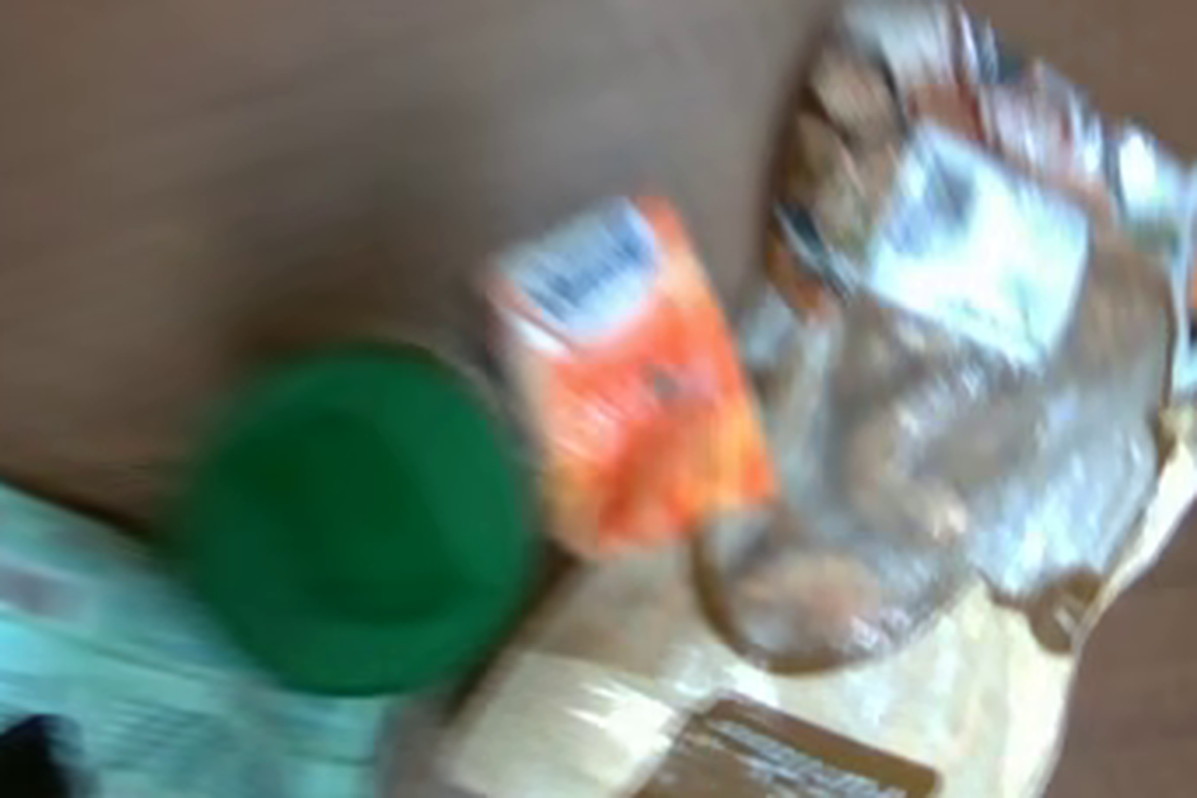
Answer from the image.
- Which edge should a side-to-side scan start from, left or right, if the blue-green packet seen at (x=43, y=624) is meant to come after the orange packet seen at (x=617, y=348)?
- Right
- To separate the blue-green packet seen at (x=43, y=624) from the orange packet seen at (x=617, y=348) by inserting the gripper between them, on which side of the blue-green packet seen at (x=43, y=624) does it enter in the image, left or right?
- Right
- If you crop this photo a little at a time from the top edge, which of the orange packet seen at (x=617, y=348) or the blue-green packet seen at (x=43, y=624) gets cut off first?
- The orange packet
